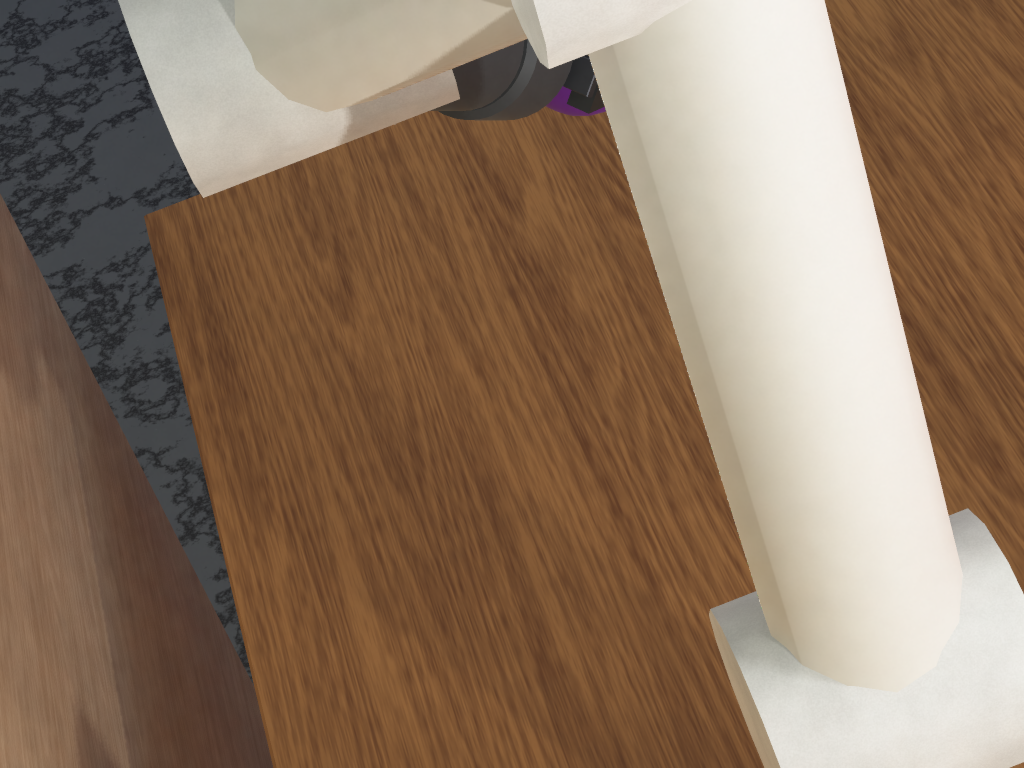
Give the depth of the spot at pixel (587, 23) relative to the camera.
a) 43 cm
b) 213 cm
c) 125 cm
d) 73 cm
d)
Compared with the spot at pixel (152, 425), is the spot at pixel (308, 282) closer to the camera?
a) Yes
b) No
a)
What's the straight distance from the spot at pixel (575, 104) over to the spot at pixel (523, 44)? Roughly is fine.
6 cm
